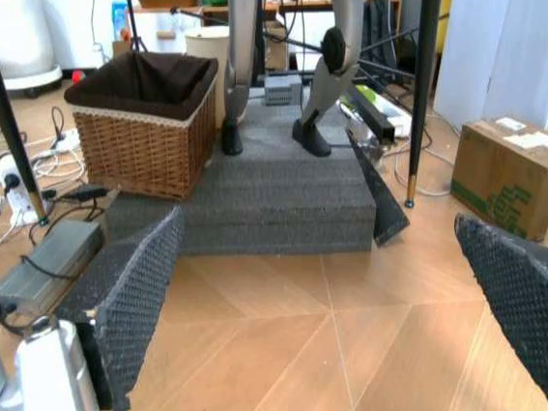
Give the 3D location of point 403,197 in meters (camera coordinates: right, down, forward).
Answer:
(0.468, -0.022, 1.111)

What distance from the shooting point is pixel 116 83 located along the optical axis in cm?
100.8

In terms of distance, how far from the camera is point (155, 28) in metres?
2.054

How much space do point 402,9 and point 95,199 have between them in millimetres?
2091

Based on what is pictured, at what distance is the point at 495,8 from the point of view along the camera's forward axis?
1.245 m

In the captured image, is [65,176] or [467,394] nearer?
[467,394]

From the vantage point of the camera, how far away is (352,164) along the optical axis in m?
1.045

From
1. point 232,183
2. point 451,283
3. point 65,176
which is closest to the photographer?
point 451,283

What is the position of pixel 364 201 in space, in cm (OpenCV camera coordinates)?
(25.8, -0.9, 88.0)

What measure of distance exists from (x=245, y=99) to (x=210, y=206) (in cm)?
28.1

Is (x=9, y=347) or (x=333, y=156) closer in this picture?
(x=9, y=347)

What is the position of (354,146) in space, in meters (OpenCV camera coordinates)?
(0.314, -0.175, 1.215)

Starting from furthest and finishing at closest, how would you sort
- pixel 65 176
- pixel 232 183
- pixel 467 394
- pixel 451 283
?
pixel 65 176 → pixel 232 183 → pixel 451 283 → pixel 467 394

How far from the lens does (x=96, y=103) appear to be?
80.8 cm

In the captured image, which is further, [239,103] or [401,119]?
[401,119]

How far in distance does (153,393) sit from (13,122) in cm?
73.3

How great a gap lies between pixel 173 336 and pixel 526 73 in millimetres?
1348

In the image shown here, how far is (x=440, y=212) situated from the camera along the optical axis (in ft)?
3.391

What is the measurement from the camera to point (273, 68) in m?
2.033

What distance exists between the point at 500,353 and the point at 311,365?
41.1 cm

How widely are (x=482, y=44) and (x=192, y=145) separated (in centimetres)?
129.1

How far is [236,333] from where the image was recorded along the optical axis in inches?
28.51

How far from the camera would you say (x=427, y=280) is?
809 millimetres
